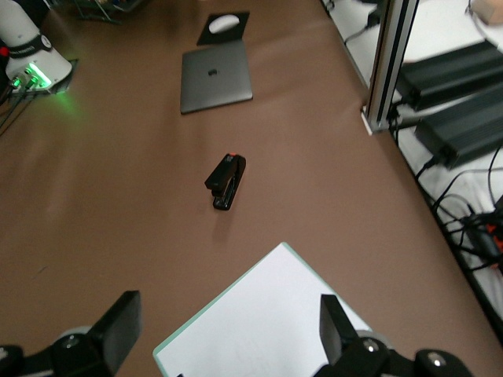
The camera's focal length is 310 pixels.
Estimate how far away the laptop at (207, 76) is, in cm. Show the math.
Actual span: about 20.9 cm
Edges: (181, 83), (247, 68)
Span in pixels = sqrt((247 - 181)^2 + (83 - 68)^2) = 68 px
Distance = focal length * actual span / span in pixels = 310 * 20.9 / 68 = 95.3 cm
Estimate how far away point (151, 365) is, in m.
0.517
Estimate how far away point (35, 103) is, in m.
1.037
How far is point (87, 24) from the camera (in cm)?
132.5
